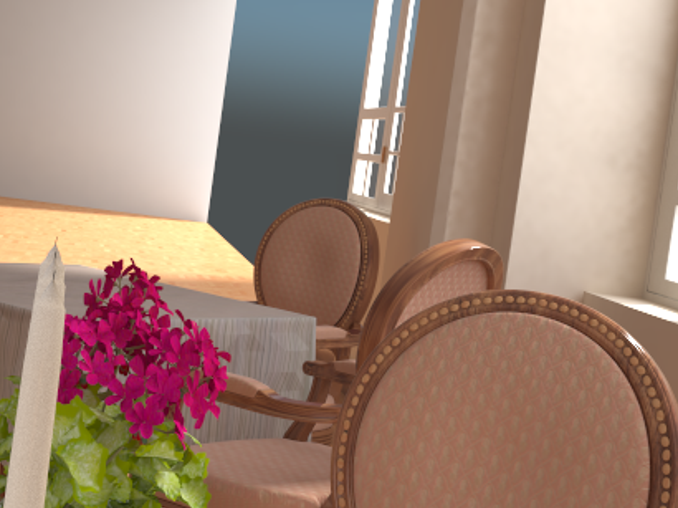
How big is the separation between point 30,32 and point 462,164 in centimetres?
1457

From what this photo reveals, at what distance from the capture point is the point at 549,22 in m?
3.59

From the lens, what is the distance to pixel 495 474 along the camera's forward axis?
1585 millimetres

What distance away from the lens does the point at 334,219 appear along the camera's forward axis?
13.0ft

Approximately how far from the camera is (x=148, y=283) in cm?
76

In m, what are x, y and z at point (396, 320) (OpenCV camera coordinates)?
(0.10, 0.12, 2.60)

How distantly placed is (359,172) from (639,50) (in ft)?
13.7

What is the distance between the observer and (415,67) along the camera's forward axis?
13.9 ft

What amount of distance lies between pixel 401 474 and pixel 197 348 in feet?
3.03

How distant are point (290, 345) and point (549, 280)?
740 mm

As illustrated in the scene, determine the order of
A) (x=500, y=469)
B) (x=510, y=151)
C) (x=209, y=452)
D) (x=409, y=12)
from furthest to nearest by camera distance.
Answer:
(x=409, y=12)
(x=510, y=151)
(x=209, y=452)
(x=500, y=469)

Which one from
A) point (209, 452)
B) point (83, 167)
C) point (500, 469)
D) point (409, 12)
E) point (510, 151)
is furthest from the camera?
point (83, 167)

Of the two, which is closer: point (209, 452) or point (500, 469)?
point (500, 469)

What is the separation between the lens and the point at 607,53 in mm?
3619

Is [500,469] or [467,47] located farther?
[467,47]

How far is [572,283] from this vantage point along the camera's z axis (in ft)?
12.0

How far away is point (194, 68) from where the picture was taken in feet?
58.8

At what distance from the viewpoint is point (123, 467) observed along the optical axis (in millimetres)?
705

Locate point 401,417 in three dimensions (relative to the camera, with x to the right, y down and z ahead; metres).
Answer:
(0.07, 0.18, 1.62)

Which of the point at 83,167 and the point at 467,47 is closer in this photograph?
the point at 467,47

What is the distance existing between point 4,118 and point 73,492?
57.3ft

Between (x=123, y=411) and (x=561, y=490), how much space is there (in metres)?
0.95

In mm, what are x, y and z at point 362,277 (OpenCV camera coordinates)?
(62, 60, 3878)
